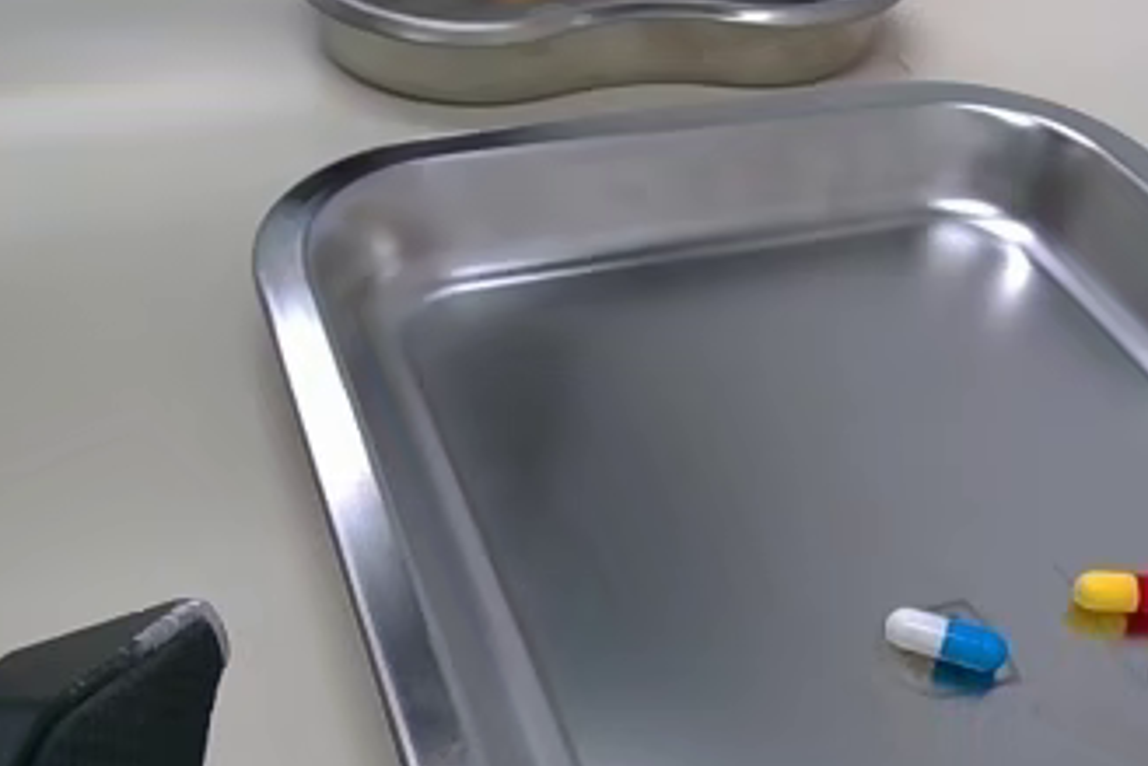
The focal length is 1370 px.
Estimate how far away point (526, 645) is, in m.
0.236
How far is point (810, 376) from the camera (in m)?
0.291
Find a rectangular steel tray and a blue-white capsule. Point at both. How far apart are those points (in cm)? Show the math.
Rectangular steel tray: at (673, 396), depth ≈ 28.5 cm
Blue-white capsule: at (953, 641), depth ≈ 23.4 cm
Difference in the image plane ≈ 6.6 cm
Depth difference = 28.5 - 23.4 = 5.1 cm
Total distance = √(difference in the image plane² + depth difference²) = √(6.6² + 5.1²) = 8.3 cm
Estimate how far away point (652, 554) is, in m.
0.252
